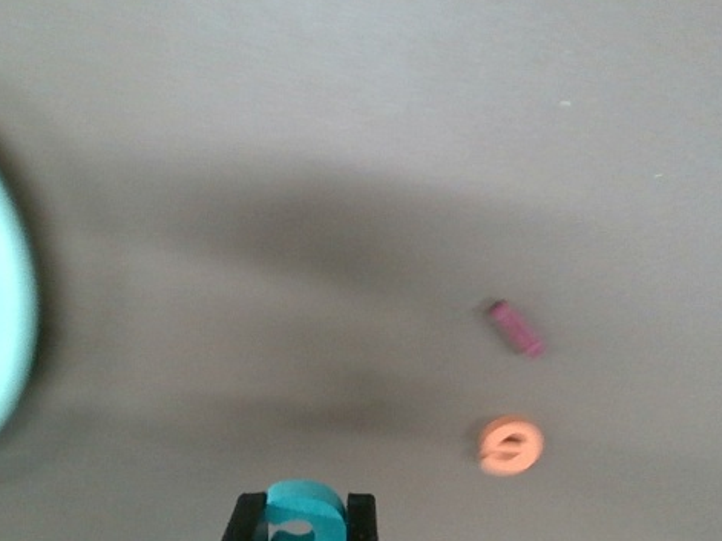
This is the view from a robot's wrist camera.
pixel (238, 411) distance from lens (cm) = 25.6
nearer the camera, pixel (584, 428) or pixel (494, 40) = pixel (494, 40)
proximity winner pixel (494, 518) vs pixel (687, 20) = pixel (687, 20)
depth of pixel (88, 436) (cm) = 25.6
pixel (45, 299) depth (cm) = 23.9
